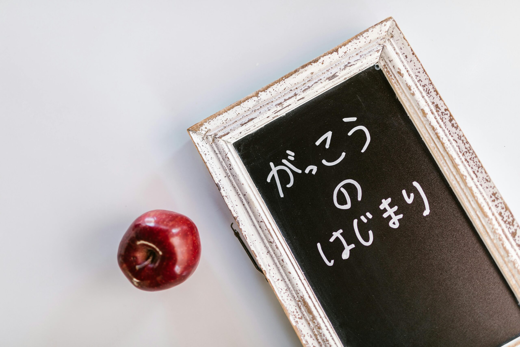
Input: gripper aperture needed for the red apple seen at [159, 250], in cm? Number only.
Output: 7.5
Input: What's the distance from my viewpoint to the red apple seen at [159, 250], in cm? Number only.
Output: 29.8
